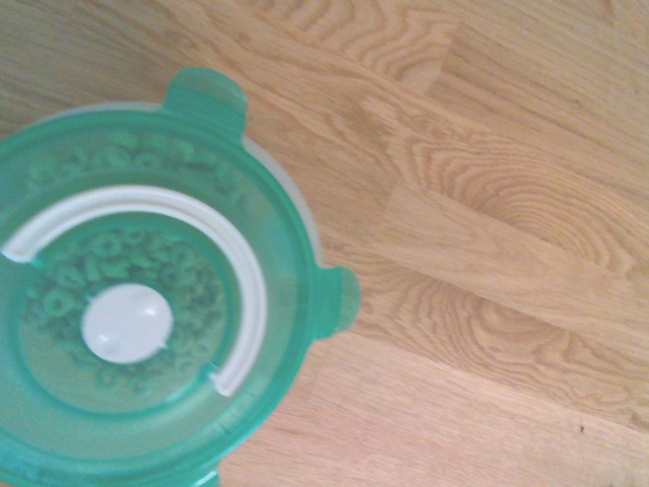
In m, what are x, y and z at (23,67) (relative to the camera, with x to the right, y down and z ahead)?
(-0.153, -0.087, 0.315)

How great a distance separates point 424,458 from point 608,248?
194mm

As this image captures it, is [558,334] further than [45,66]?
Yes

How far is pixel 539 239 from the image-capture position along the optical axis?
1.371 ft

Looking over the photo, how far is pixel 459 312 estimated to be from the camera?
15.93 inches

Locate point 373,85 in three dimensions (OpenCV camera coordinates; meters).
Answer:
(0.029, -0.092, 0.372)

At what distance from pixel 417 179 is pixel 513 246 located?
0.275 feet

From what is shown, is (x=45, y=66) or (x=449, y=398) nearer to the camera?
(x=45, y=66)

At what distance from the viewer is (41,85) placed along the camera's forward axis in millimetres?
319

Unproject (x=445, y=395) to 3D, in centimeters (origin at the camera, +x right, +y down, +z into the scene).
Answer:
(7.9, 10.4, 40.7)

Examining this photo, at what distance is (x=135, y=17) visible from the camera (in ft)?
1.075

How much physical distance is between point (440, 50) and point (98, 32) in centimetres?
19.8

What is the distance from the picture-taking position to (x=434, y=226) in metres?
0.394

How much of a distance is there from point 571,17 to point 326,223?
0.213m

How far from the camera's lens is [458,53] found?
38.5 cm

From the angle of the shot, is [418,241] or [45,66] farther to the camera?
[418,241]

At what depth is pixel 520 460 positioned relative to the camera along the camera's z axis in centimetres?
42.9

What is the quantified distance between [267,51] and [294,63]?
1.7 centimetres

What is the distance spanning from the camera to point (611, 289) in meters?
0.438

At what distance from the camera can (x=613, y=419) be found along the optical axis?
451 millimetres

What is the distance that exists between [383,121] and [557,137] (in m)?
0.125
